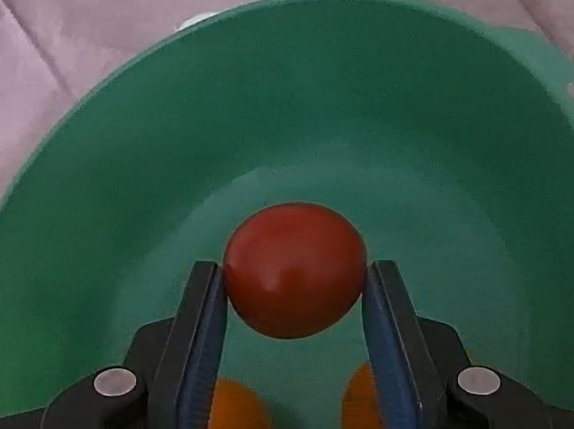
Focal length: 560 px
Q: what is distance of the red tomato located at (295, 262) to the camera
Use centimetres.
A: Its depth is about 11.1 centimetres.
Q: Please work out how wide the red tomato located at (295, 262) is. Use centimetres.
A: It measures about 3.0 centimetres.
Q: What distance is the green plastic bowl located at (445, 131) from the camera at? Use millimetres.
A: Its depth is about 191 millimetres.
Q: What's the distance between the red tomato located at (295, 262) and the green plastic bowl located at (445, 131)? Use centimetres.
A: I'd say 9.9 centimetres.
